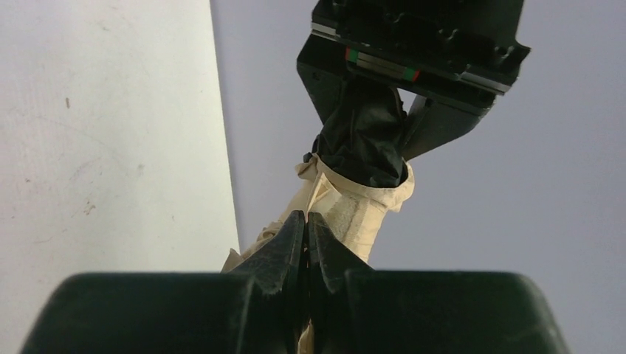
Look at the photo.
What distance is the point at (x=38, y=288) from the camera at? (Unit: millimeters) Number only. 327
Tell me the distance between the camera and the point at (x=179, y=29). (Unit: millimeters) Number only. 574
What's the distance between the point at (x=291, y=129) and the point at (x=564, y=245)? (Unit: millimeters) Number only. 555
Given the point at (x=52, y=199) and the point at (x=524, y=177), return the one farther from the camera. point at (x=524, y=177)
